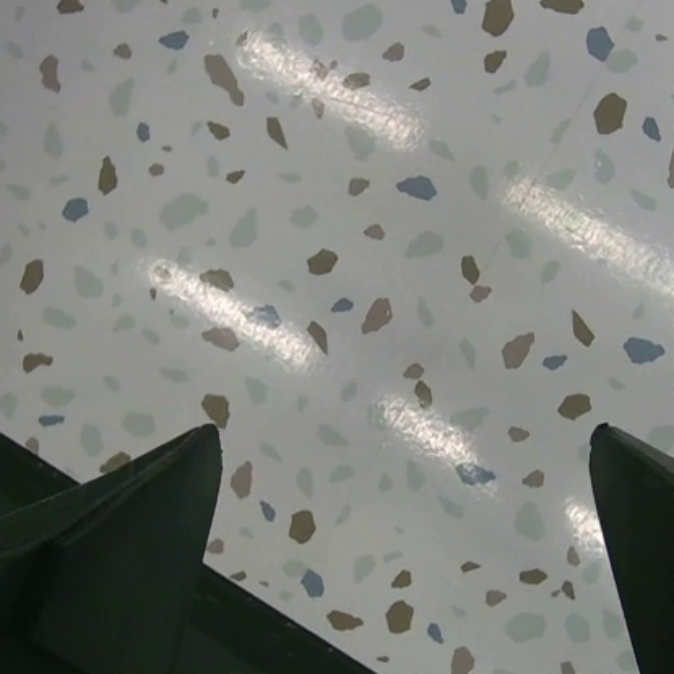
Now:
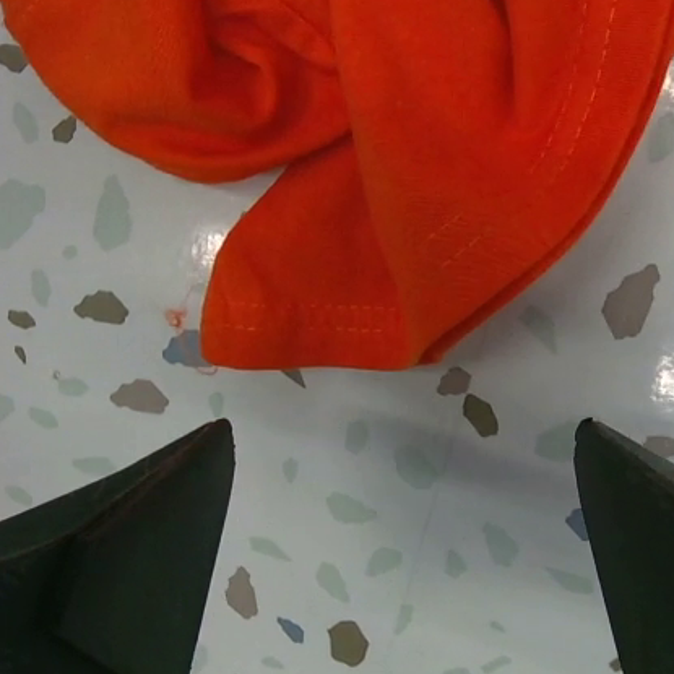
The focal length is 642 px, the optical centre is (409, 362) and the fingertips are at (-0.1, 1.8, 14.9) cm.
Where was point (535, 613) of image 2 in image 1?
[425, 524]
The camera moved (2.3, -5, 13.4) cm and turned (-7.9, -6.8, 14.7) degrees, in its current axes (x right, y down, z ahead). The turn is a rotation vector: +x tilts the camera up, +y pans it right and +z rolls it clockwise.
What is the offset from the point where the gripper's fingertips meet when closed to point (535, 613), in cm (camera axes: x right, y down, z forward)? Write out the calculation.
Same point in image 1: (425, 524)
Lens distortion: small
With the camera's turn undone = (425, 524) rotated by (7.9, 6.8, -14.7) degrees = (529, 416)
Disparity in y = 416 - 613 = -197 px
Pixels from centre = 416 - 362 = 54 px
Depth = (focal length × move down - pixels from centre × move ahead) / disparity = (642 × (-5) - 54 × 13.4) / (-197) = (-3210 - 723.6) / (-197) = -3933.6 / (-197) = 20.0 cm
Right of the camera = (x - centre x) × depth / focal length = (535 - 409) × 20.0 / 642 = 3.9 cm
Down from the camera = (y - centre y) × depth / focal length = (613 - 362) × 20.0 / 642 = 7.8 cm
Offset = (right, down, depth) - fingertips = (3.9, 7.8, 20.0) - (-0.1, 1.8, 14.9) = (4.0, 6.0, 5.1) cm
Between the fingers? no
